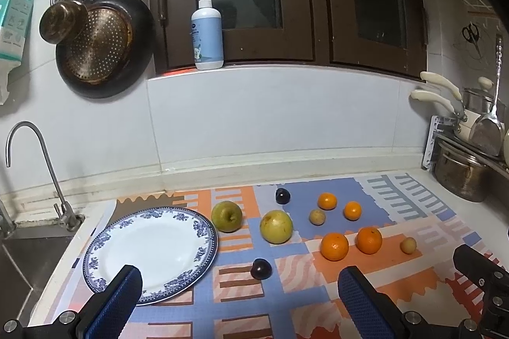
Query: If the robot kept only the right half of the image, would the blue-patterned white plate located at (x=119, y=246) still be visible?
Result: no
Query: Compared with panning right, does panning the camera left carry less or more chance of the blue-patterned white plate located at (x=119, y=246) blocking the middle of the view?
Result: more
